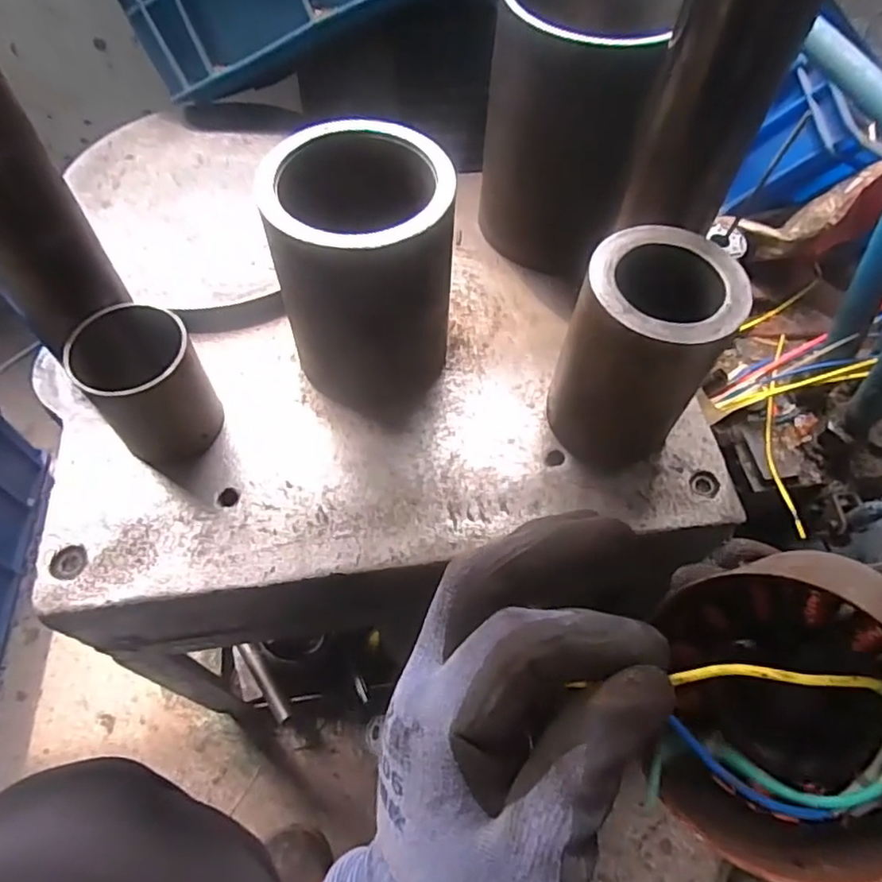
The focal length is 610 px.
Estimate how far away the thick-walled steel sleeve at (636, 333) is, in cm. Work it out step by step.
Edges: (702, 235), (566, 451)
Physical size ~ 16.3 cm
Size in pixels = sqrt((702 - 566)**2 + (451 - 235)**2) = 255 px
Distance from the camera = focal length * physical size / size in pixels = 610 * 16.3 / 255 = 39.0 cm
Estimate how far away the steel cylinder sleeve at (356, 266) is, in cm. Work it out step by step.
Edges: (358, 118), (358, 412)
Physical size ~ 19.6 cm
Size in pixels = 412 - 118 = 294 px
Distance from the camera = focal length * physical size / size in pixels = 610 * 19.6 / 294 = 40.7 cm
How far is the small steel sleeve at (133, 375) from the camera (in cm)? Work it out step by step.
Edges: (91, 315), (206, 452)
Physical size ~ 11.6 cm
Size in pixels = sqrt((206 - 91)**2 + (452 - 315)**2) = 179 px
Distance from the camera = focal length * physical size / size in pixels = 610 * 11.6 / 179 = 39.5 cm
